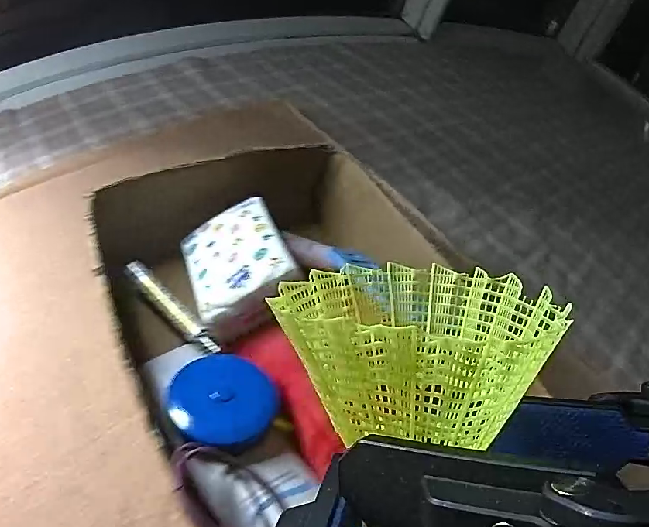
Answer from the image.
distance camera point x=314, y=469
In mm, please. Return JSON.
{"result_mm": 195}
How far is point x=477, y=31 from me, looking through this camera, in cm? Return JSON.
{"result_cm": 92.8}
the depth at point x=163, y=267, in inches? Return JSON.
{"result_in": 11.6}
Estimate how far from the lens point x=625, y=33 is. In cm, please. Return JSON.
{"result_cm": 104.0}
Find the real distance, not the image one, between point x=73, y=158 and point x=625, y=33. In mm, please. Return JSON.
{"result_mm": 1344}
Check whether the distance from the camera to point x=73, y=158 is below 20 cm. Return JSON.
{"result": false}
